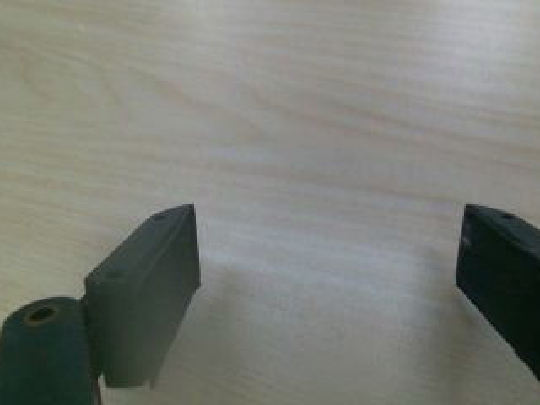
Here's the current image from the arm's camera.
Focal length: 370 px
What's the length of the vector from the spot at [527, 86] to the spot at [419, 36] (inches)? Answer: Looks like 2.1 in.
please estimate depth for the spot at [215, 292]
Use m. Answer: Somewhere near 0.125 m.
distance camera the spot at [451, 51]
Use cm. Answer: Looks like 16.3 cm.
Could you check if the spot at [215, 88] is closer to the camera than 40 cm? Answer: yes
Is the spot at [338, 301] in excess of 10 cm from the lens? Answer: yes
